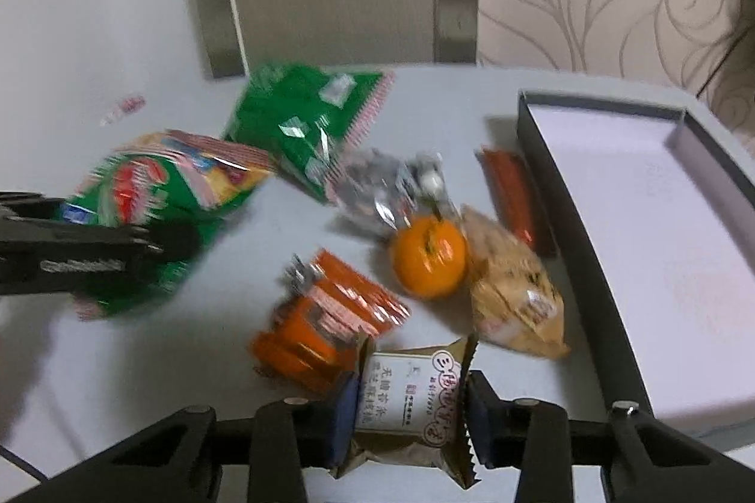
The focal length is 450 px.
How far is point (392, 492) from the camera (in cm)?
18.5
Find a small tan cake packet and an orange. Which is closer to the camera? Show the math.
Small tan cake packet: pixel (407, 399), depth ≈ 13.5 cm
Orange: pixel (429, 257), depth ≈ 23.4 cm
Depths: 13.5 < 23.4
Closer: small tan cake packet
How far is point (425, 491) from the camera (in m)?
0.184
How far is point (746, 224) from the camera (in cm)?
27.8
